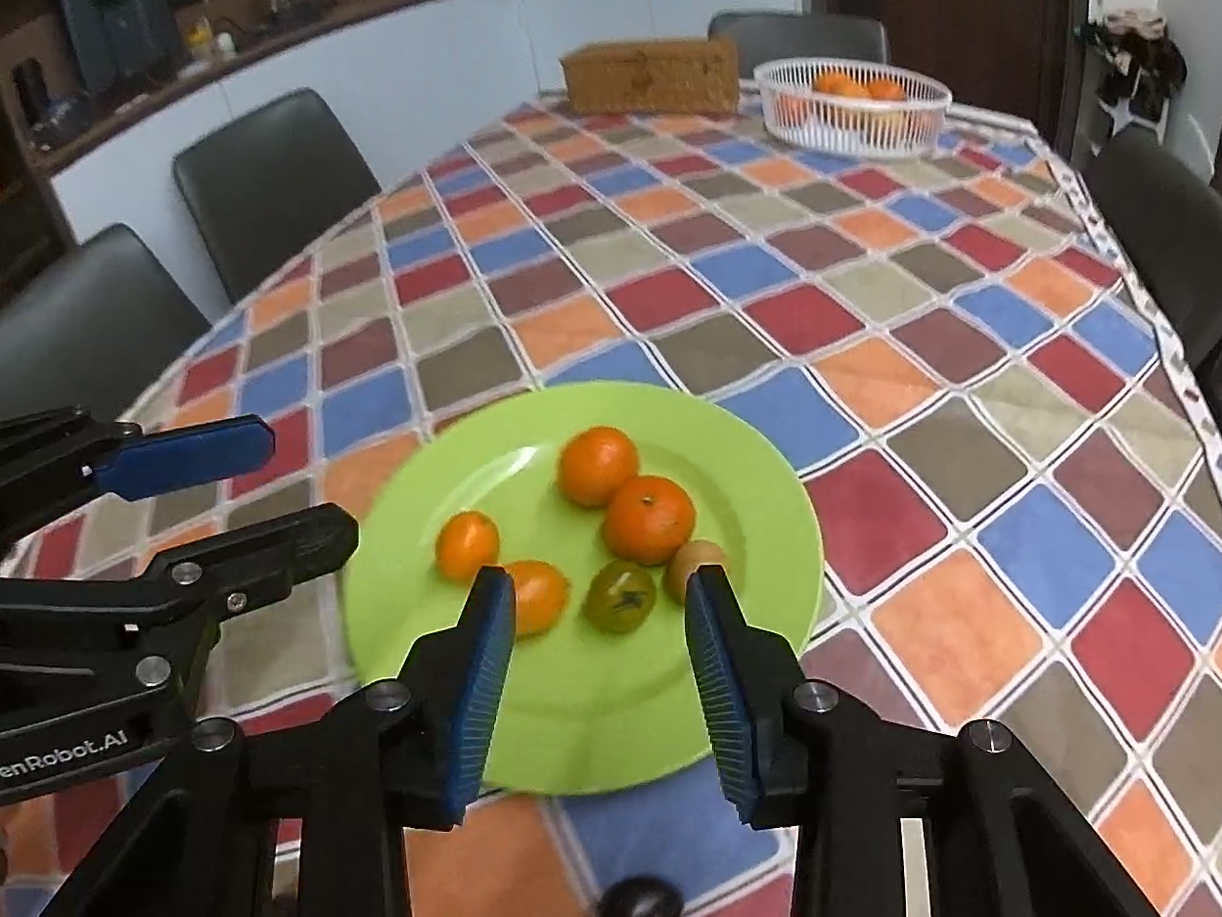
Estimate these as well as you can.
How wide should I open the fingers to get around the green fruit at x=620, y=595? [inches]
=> Roughly 1.1 inches
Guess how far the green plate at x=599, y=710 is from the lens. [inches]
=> Roughly 8.7 inches
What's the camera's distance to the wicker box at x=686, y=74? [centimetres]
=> Roughly 74.7 centimetres
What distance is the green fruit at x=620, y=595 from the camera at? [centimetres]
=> Roughly 23.8 centimetres
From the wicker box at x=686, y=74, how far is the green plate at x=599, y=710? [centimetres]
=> Roughly 80.9 centimetres
